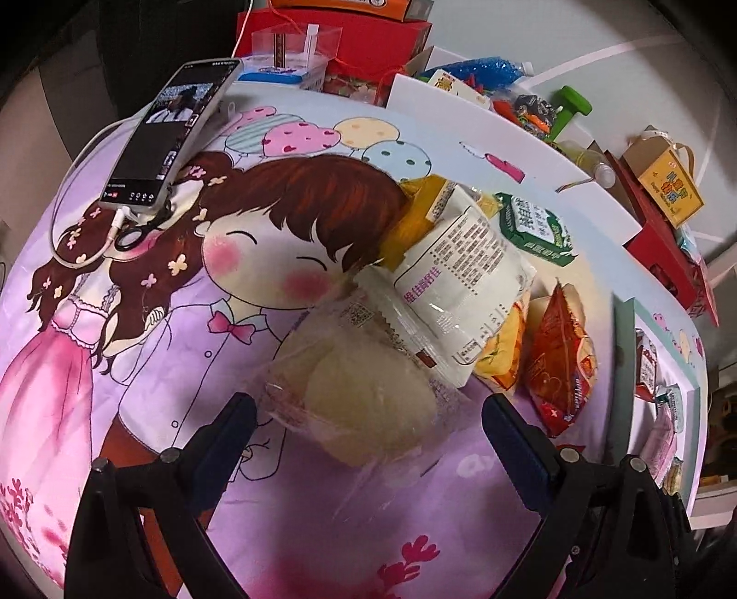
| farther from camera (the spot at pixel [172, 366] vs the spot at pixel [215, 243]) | the spot at pixel [215, 243] |
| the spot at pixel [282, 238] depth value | 16.2 centimetres |
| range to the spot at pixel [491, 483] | 13.6 centimetres |
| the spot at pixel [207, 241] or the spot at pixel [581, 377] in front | the spot at pixel [581, 377] |
